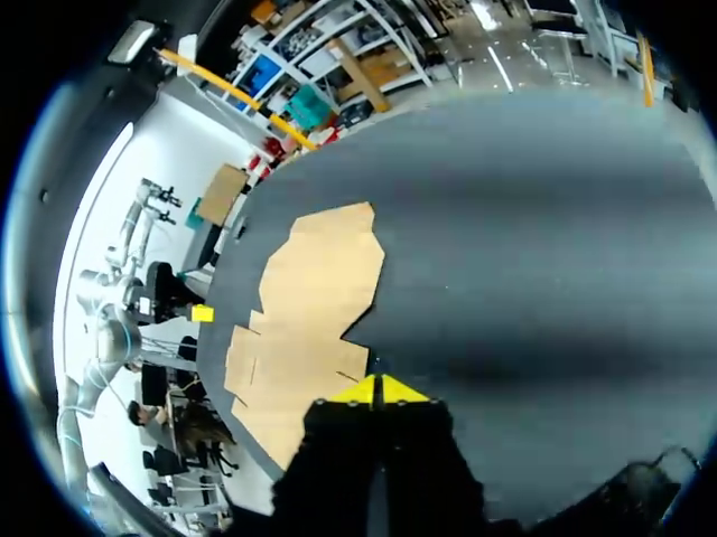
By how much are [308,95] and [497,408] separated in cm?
296.8

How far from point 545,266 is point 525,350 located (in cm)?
7.2

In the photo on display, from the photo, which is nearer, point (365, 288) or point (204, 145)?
point (365, 288)

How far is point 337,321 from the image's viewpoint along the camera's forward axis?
0.269 metres

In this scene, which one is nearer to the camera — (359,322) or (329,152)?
(359,322)

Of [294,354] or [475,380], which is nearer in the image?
[475,380]

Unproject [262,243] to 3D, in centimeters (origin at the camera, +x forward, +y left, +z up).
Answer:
(48.3, 25.4, 9.9)

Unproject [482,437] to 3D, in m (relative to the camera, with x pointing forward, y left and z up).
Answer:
(0.145, -0.086, -0.121)

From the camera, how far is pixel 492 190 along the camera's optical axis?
0.685ft

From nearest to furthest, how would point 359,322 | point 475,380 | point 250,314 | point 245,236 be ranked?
point 475,380 → point 359,322 → point 250,314 → point 245,236

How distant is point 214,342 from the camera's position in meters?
0.511

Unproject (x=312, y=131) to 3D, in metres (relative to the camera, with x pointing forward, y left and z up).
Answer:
(2.254, 0.741, 1.835)

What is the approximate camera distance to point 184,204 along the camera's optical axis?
2.159m

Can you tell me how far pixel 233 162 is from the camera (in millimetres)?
2648

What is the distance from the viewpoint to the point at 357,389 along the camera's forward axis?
0.093m

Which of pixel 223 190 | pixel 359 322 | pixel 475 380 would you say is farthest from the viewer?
pixel 223 190

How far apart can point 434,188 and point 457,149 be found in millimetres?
72

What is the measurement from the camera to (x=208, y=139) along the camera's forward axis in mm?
2219

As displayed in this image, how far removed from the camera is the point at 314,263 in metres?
0.332

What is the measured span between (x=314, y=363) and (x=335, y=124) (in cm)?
273.2

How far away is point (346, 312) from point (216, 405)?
1.574 ft

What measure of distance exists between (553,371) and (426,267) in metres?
0.153

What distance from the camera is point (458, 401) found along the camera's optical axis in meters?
0.168
